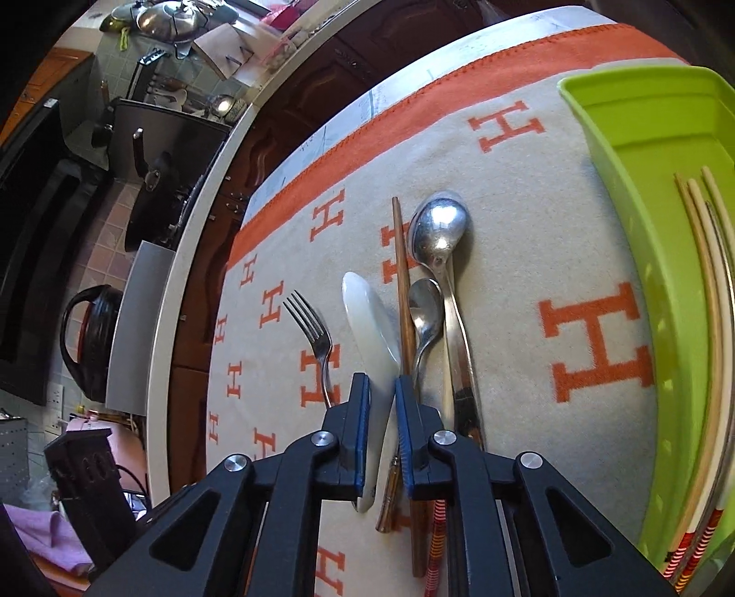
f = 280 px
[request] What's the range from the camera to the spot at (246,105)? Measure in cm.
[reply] 76.1 cm
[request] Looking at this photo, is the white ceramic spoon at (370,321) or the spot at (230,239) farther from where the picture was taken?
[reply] the spot at (230,239)
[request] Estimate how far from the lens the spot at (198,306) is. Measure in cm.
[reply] 47.7 cm
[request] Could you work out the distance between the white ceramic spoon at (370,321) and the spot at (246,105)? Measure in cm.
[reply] 113.8 cm
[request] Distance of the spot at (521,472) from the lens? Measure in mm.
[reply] 61 mm
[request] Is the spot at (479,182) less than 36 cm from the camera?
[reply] yes
